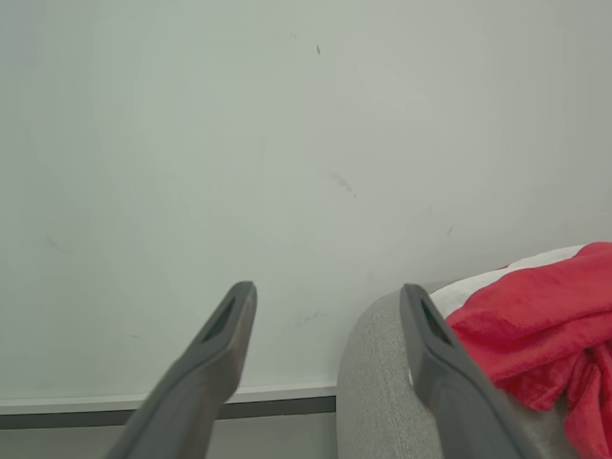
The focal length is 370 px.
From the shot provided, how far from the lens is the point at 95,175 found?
0.520m

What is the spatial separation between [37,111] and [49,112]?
0.58 inches

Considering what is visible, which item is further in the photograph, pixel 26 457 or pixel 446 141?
pixel 26 457

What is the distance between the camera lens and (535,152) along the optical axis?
49.6 cm

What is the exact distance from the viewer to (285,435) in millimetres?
621

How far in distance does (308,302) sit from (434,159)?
0.286 m

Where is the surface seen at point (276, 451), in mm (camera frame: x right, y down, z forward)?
(-52, 379, 590)

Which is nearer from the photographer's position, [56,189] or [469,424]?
[469,424]

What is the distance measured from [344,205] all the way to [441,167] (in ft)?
0.471

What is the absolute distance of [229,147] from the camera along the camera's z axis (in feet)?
1.654

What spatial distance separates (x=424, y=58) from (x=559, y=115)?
7.95 inches

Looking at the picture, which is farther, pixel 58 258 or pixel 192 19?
pixel 58 258

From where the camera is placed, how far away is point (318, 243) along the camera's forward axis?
21.62 inches

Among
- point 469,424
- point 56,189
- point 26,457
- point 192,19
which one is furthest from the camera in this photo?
point 26,457

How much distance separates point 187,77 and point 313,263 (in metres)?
0.295

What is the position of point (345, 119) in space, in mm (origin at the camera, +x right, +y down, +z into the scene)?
(51, -141, 489)

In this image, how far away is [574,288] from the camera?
8.29 inches

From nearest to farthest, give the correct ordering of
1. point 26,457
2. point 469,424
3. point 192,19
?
point 469,424, point 192,19, point 26,457

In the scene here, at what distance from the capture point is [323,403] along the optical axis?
0.652 metres

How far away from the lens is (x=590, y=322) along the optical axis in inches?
7.55

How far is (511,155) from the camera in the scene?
0.498 metres

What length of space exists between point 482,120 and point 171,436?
1.723ft

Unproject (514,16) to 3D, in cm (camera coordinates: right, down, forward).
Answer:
(24.9, -25.6, 44.0)
